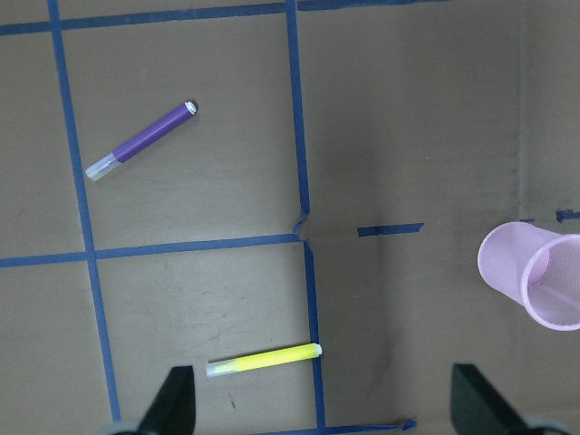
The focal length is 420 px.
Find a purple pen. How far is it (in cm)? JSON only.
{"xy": [186, 111], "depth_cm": 43.1}
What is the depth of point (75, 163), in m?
0.445
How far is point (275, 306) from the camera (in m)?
0.475
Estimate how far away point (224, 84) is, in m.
0.436
